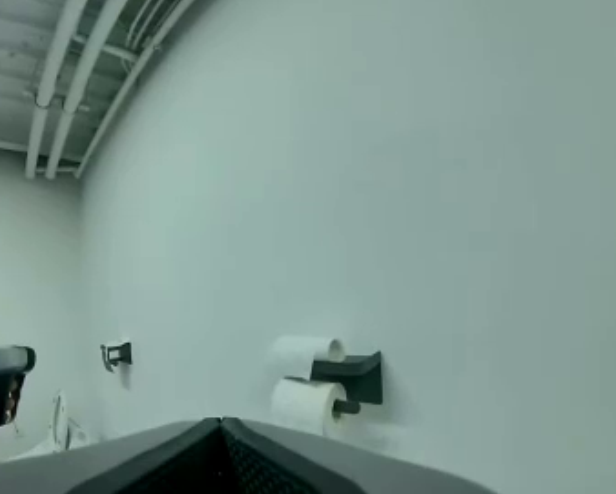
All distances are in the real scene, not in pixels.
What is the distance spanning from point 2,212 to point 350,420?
8.574 ft

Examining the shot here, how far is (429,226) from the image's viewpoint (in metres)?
0.465

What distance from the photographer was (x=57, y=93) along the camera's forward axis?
1109mm

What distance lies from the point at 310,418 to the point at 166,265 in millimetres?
754

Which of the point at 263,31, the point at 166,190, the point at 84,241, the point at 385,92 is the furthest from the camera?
the point at 84,241

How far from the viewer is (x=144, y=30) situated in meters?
1.004

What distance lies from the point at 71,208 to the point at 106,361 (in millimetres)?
1569

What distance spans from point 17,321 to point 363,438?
7.564 feet

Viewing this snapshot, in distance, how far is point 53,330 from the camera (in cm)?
140.2

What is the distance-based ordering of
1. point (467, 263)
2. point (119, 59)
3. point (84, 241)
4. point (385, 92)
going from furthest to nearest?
point (84, 241), point (119, 59), point (385, 92), point (467, 263)

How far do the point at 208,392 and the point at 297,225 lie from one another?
547 mm

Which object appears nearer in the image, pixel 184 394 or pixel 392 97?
pixel 392 97

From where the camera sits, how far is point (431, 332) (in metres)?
0.436

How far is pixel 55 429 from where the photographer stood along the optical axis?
0.915 metres

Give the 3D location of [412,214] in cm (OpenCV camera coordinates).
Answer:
(18.0, -5.7, 48.2)

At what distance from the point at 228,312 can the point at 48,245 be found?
200.2 centimetres

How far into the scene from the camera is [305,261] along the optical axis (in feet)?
1.931

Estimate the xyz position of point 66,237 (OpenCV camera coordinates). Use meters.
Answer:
(-1.921, -0.130, 1.670)

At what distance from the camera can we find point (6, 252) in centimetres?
126.0

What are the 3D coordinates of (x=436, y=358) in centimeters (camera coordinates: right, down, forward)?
(21.4, 17.1, 42.3)

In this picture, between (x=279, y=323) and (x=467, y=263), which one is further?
(x=279, y=323)

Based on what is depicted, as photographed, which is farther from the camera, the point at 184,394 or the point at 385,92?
the point at 184,394

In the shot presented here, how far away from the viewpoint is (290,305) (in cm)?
59.3
